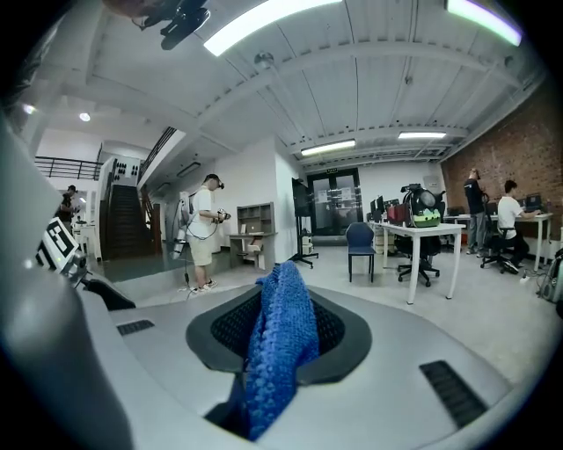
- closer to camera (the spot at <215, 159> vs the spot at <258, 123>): The spot at <258, 123>.
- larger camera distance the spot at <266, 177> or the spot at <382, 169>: The spot at <382, 169>.
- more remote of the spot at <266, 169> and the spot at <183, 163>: The spot at <183, 163>.
